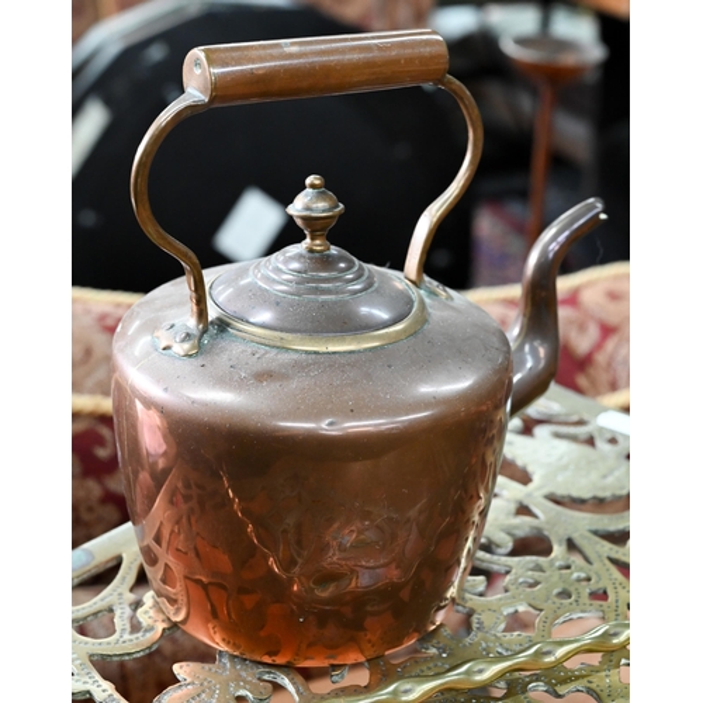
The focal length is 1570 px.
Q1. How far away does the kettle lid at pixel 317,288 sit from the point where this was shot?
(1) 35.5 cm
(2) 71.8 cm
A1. (2)

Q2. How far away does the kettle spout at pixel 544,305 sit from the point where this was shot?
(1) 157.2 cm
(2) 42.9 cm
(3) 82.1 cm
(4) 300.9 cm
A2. (3)

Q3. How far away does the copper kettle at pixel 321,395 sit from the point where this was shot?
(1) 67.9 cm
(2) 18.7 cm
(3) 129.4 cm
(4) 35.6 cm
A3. (1)

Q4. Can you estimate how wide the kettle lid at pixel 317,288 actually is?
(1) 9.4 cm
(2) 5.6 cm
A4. (1)

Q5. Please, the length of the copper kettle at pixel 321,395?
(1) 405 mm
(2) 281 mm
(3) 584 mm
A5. (2)

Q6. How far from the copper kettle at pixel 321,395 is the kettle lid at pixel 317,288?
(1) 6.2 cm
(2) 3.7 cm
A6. (1)

